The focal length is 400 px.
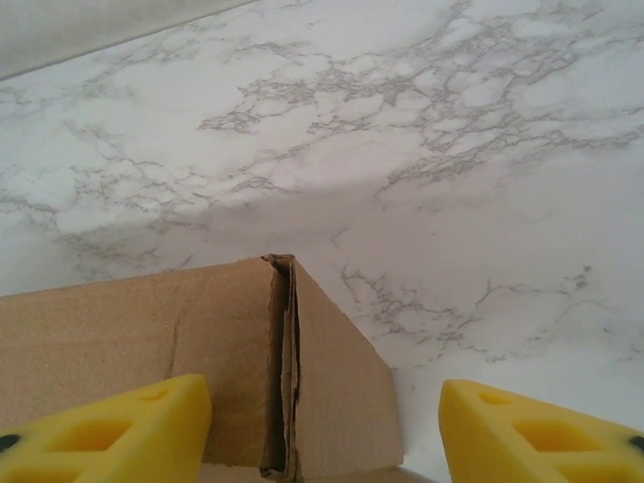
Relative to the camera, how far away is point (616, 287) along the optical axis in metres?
0.219

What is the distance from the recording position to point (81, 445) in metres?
0.070

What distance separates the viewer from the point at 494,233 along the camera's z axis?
251 millimetres

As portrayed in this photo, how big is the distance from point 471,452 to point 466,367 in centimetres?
16.2

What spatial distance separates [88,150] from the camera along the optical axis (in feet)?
1.374

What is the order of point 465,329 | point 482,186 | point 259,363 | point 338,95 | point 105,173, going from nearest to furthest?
point 259,363, point 465,329, point 482,186, point 338,95, point 105,173

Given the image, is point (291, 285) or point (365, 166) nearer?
point (291, 285)

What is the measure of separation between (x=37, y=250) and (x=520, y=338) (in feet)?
1.372

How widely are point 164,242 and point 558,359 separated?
29.4 centimetres

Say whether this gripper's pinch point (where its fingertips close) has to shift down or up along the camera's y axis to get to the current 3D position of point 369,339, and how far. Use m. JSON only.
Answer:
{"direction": "down", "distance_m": 0.023}

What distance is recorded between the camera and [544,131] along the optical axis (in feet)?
0.885

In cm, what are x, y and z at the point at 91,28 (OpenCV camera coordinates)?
(-29.9, -28.0, 50.9)

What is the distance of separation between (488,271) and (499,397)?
0.582 ft

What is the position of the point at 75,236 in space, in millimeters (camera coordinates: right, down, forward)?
(-230, -7, 368)

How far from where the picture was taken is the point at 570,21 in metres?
0.301

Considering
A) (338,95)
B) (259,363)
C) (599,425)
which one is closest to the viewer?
(599,425)

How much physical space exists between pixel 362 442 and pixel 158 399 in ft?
0.295

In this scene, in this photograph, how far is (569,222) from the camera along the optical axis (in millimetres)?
240

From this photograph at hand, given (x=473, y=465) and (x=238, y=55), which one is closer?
(x=473, y=465)

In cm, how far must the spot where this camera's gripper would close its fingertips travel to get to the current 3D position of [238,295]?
3.4

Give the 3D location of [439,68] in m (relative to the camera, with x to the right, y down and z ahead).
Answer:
(0.095, -0.143, 0.320)

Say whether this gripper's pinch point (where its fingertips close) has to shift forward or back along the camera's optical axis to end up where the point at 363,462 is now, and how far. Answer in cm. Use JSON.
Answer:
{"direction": "forward", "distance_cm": 4.8}

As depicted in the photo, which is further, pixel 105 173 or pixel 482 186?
pixel 105 173

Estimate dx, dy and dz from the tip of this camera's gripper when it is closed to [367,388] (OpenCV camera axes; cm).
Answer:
(1.9, 2.4, 7.2)

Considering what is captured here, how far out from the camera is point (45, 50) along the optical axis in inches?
21.26

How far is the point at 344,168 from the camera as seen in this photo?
30.7 centimetres

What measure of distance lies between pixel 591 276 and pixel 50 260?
0.430 metres
